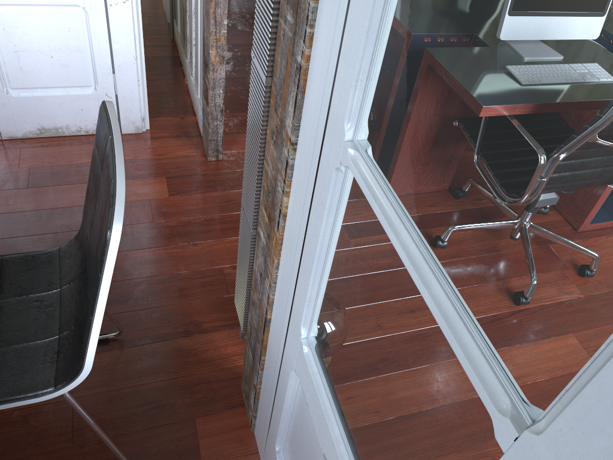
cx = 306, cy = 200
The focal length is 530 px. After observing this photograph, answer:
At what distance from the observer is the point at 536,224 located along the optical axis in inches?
15.6

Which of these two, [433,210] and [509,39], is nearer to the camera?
[509,39]

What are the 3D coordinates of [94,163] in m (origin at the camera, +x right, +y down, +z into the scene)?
(-0.48, -0.08, 1.20)

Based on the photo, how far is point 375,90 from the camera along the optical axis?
627 mm

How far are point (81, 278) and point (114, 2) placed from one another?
1354 mm

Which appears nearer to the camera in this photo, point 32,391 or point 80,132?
point 32,391

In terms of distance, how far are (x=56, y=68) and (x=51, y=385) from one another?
162 cm

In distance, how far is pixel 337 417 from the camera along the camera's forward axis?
88 centimetres

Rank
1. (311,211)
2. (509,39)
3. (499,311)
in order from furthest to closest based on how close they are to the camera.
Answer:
(311,211)
(499,311)
(509,39)

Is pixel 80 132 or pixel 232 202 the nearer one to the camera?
pixel 232 202

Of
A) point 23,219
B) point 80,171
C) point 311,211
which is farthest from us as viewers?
point 80,171

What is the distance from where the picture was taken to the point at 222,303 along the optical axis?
1917mm

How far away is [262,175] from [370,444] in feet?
1.90

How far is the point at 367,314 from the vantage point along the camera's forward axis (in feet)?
2.36

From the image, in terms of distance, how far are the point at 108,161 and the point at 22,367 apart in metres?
0.51

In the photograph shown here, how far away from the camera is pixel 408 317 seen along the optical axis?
1.99 feet

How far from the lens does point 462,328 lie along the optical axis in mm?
496

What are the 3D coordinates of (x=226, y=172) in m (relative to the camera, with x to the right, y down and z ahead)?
(-0.37, -0.13, 2.48)

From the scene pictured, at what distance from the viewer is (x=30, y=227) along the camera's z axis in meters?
2.06

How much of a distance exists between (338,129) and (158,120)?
7.16ft

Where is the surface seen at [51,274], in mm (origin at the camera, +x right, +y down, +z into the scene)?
(-649, 187, 1348)

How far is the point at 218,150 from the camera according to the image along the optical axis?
8.19 ft

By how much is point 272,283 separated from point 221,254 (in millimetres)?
996
